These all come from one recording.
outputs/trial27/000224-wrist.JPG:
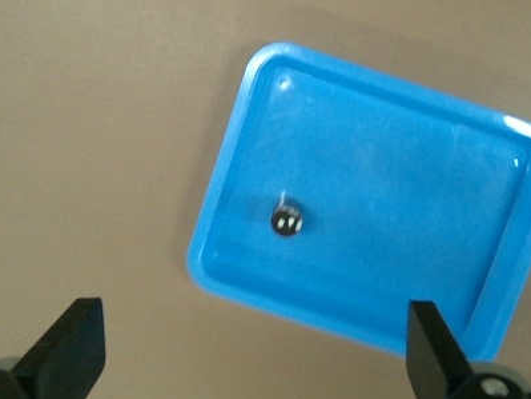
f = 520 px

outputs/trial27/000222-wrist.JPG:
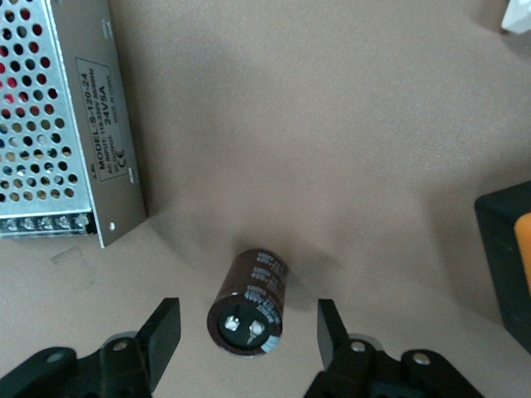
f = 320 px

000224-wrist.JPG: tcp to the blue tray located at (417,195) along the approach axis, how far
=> Approx. 37.4cm.
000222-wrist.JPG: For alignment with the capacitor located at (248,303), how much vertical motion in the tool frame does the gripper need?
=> Up: 2.9cm.
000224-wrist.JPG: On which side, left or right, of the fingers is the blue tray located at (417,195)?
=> Right.
